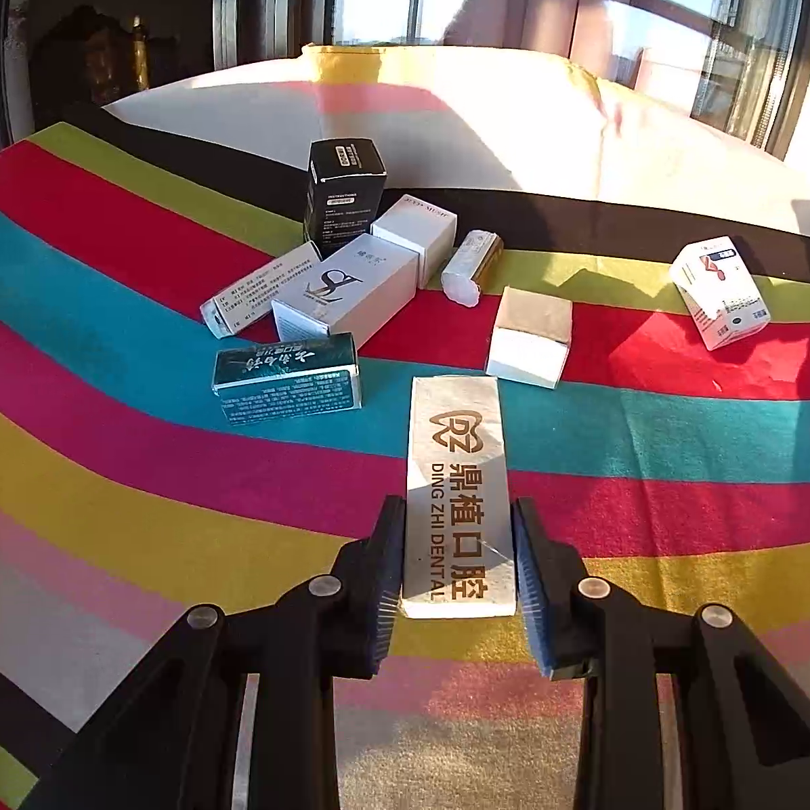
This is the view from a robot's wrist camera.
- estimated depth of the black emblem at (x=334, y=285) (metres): 0.21
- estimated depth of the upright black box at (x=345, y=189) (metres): 0.20
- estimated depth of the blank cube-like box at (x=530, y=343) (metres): 0.21
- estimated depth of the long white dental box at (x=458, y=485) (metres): 0.12
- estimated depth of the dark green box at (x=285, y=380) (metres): 0.17
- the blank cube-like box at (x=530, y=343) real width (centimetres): 4
